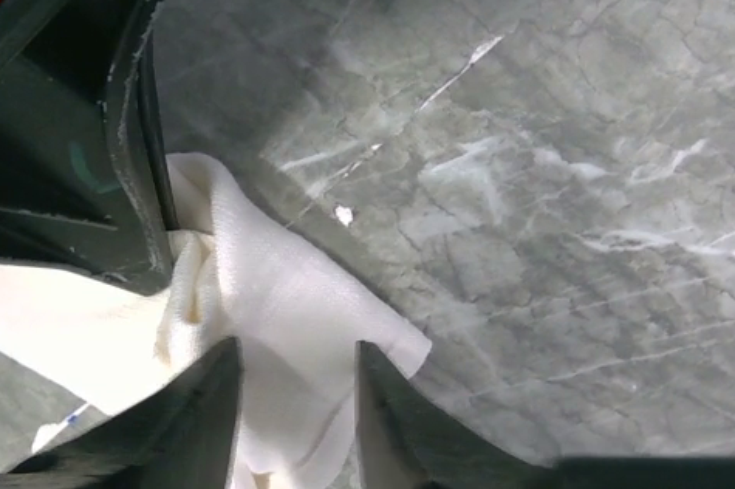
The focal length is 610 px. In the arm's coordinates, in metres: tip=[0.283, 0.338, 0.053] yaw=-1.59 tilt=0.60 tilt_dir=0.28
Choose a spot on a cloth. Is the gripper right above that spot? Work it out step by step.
Cloth: at (251, 280)
Where the gripper would land: (316, 319)
Gap right in the image: about -0.017 m
Gap up in the image: about 0.013 m
Image right, in the arm's axes = (cos(yaw), sin(yaw)) = (cos(-1.59), sin(-1.59)) = (-0.019, -1.000)
Image up, in the arm's axes = (-sin(yaw), cos(yaw)) = (1.000, -0.019)
Move = gap right * image right + gap up * image up = -0.017 * (-0.019, -1.000) + 0.013 * (1.000, -0.019) = (0.013, 0.017) m
New position = tip + move = (0.283, 0.338) + (0.013, 0.017) = (0.296, 0.355) m
Length of the move = sqrt(0.013^2 + 0.017^2) = 0.021 m
Lined up (within 0.02 m)? 0.021 >= 0.02, so no
